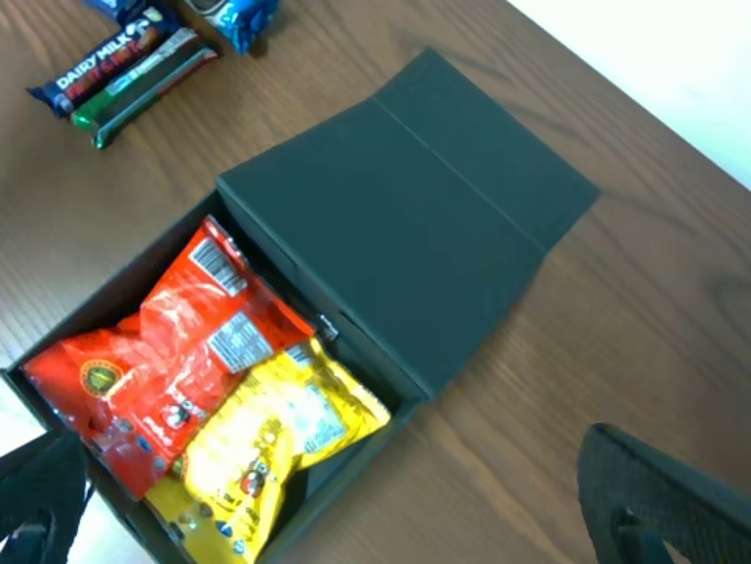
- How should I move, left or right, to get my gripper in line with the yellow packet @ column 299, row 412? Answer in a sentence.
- Relative to the gripper, the yellow packet @ column 299, row 412 is on the left.
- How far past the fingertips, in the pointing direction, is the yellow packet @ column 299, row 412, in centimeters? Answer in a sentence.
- Projected onto the approach axis, the distance from the fingertips to the yellow packet @ column 299, row 412 comes to 20.2 centimeters.
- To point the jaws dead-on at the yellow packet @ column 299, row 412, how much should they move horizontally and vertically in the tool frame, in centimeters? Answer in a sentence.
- In gripper coordinates, pointing the fingers straight at the yellow packet @ column 299, row 412 calls for a shift of 1.8 centimeters to the left and 15.2 centimeters down.
